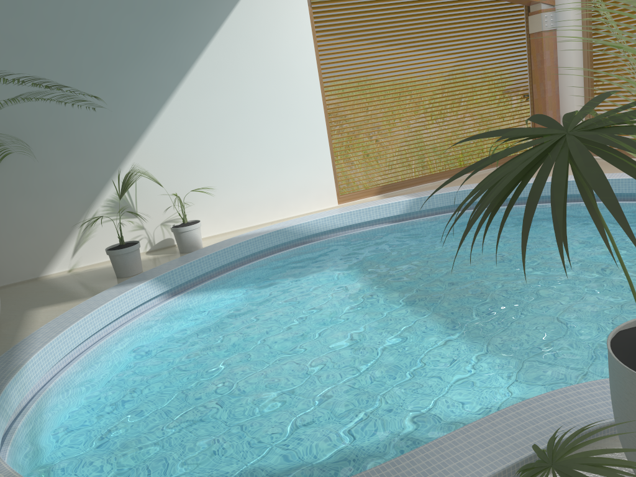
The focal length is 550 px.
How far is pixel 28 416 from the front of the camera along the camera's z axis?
4272mm

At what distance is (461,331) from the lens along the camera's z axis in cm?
451

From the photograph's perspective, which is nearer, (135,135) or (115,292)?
(115,292)

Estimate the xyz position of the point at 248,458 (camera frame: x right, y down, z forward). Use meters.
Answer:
(-0.42, 1.33, 3.33)

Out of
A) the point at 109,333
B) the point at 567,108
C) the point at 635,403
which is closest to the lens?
the point at 635,403

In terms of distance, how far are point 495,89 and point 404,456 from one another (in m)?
13.6

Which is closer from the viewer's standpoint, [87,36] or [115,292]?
[115,292]

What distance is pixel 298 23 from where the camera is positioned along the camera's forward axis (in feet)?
26.3

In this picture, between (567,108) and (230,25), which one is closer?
(230,25)

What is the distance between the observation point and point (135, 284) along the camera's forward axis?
610cm

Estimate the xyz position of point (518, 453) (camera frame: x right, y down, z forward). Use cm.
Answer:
(91, 98, 250)

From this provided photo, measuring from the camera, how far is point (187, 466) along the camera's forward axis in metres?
3.35

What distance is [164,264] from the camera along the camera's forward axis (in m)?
6.71

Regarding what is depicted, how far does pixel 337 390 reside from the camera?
392 cm

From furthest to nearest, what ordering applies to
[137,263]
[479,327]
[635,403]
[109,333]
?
[137,263] → [109,333] → [479,327] → [635,403]

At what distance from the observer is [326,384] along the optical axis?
402cm

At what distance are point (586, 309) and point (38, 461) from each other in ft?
13.9

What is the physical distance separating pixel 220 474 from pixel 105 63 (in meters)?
5.83

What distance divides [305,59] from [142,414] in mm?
5807

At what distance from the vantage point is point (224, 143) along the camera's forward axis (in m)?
7.94

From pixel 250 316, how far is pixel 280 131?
3.57 m

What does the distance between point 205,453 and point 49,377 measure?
7.25 feet

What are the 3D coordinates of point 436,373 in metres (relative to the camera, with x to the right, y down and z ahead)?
(0.85, 0.96, 3.93)
